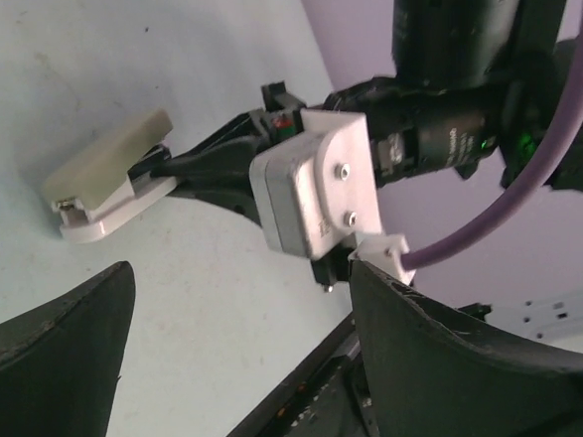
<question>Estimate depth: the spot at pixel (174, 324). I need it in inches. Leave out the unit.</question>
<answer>10.8</answer>
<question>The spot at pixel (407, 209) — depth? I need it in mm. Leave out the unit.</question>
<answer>820</answer>
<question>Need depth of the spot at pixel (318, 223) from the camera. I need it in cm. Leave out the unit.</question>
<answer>16.1</answer>
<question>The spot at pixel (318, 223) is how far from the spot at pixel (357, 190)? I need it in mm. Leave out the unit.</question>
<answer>22</answer>
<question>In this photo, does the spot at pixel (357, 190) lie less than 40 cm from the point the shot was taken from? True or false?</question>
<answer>true</answer>
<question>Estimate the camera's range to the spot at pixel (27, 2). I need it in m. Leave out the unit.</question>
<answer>0.248</answer>
